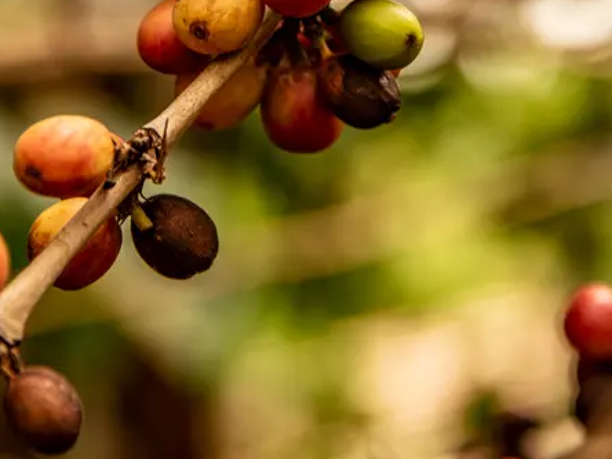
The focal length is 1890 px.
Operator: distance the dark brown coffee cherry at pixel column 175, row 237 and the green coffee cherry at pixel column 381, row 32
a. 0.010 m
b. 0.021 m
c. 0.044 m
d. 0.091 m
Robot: c
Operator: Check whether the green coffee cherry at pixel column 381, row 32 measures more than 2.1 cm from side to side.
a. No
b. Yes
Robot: a
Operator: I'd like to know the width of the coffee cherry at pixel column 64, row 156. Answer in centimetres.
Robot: 1.2 cm
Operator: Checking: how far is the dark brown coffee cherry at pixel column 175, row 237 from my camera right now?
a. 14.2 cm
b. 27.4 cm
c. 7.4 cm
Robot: b
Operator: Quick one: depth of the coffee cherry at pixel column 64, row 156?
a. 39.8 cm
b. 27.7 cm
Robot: b
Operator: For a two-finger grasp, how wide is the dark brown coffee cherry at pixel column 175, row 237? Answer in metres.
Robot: 0.011 m
